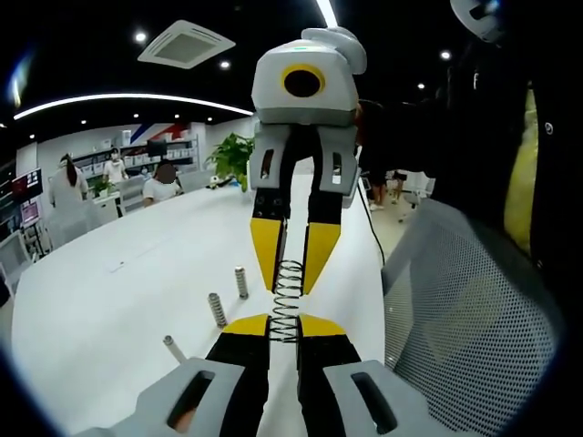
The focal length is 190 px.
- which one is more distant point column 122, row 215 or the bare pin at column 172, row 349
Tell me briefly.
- point column 122, row 215
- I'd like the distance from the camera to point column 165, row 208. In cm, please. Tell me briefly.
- Around 89.3 cm.
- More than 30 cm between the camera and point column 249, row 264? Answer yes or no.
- Yes
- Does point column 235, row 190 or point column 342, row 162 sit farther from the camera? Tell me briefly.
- Farther: point column 235, row 190
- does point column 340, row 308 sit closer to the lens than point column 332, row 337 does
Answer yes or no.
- No
